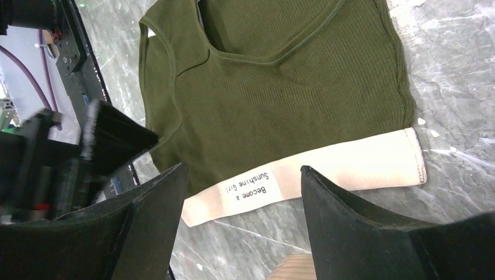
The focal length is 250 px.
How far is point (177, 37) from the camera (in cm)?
26.5
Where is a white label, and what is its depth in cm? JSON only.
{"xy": [253, 186], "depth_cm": 24.8}
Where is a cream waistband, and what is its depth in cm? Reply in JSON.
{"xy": [377, 161], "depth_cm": 17.8}
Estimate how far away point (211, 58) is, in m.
0.24
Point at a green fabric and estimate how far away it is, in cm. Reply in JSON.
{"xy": [275, 84], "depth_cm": 20.7}
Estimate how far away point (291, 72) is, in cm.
19.7
